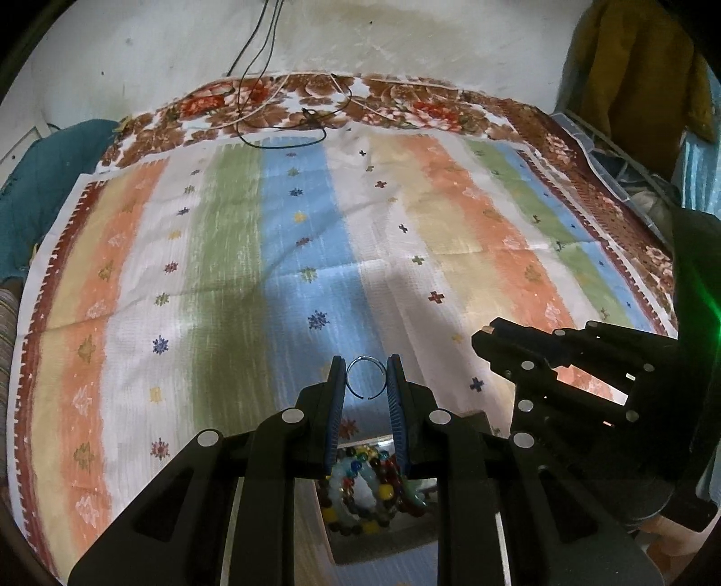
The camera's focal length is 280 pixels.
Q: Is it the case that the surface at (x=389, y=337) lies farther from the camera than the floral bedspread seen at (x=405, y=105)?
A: no
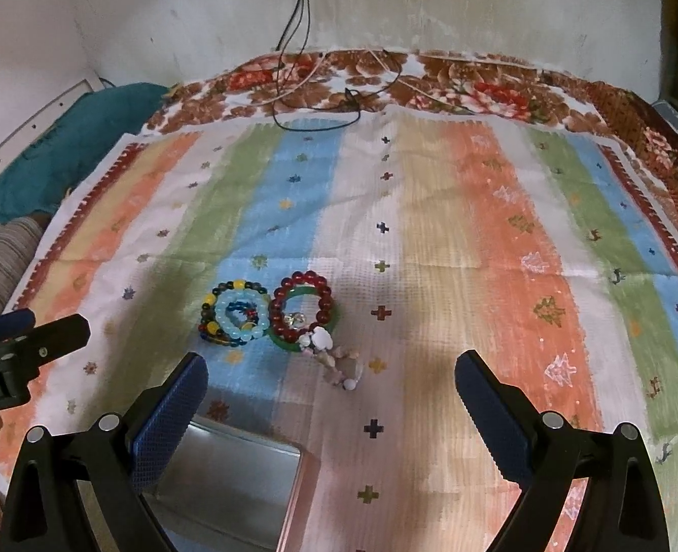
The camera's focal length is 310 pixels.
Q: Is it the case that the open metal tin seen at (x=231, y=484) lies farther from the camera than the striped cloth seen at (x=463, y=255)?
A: no
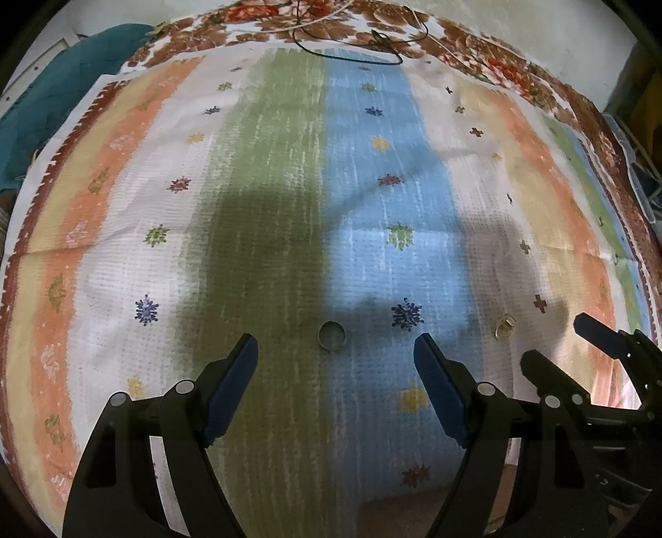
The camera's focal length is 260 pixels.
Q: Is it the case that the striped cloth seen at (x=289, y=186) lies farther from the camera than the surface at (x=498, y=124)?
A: no
